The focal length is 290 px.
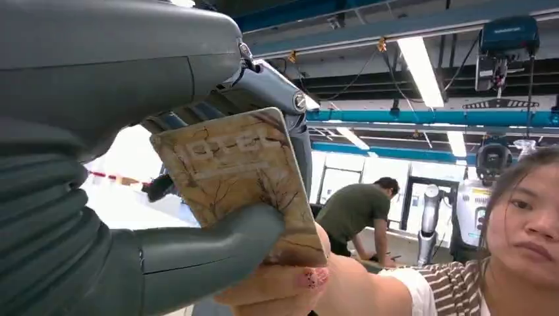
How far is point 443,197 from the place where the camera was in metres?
1.65

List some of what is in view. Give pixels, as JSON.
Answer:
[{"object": "card", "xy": [238, 178]}]
